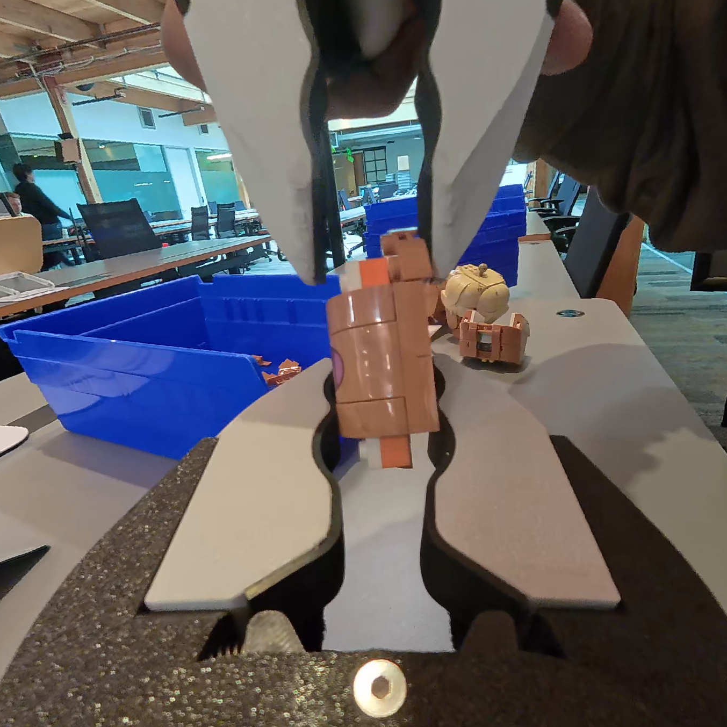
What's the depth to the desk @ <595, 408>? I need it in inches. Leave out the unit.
13.4
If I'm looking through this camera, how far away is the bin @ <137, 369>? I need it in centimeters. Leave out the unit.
29.7
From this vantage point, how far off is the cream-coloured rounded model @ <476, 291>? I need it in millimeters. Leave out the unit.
488
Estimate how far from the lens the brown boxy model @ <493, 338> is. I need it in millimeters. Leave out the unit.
422
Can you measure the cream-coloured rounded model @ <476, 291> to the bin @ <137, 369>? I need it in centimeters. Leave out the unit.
34.8
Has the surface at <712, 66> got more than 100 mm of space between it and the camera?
Yes
